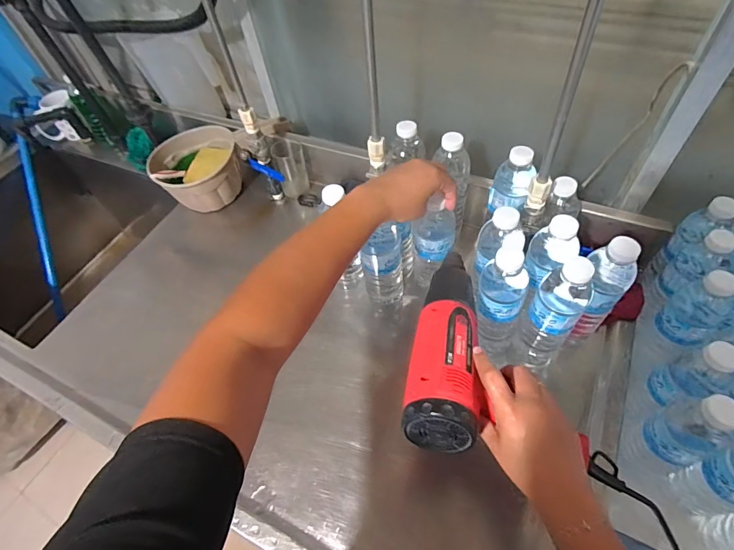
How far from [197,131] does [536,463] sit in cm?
85.0

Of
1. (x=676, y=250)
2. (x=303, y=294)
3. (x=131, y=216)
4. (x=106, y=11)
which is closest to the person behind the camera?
(x=303, y=294)

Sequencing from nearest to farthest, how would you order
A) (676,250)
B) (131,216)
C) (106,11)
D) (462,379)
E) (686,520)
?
(462,379)
(686,520)
(676,250)
(106,11)
(131,216)

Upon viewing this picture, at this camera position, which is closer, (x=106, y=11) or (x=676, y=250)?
(x=676, y=250)

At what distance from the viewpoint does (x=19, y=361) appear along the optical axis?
0.674 m

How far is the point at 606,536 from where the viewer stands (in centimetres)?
32.8

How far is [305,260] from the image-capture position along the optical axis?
35.3cm

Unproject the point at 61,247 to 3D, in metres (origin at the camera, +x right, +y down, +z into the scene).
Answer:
(-0.874, -0.079, 1.162)

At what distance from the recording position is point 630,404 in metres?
0.549

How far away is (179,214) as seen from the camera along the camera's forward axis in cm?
84.7

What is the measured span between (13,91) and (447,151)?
4.022 feet

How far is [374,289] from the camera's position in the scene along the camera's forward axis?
670 mm

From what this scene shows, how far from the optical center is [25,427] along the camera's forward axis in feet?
4.089

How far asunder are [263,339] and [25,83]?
127.2 centimetres

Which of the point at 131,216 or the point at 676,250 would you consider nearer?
the point at 676,250

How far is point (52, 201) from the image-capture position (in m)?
1.083

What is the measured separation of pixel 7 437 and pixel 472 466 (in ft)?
4.656

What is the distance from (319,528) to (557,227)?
0.473 meters

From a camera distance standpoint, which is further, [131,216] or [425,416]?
[131,216]

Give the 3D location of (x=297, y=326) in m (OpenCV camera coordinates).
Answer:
(-0.059, 0.044, 0.346)

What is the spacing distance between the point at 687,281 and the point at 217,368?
58.4cm

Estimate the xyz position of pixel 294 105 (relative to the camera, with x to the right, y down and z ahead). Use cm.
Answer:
(-15.0, -35.4, 84.7)

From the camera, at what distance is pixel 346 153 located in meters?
0.816
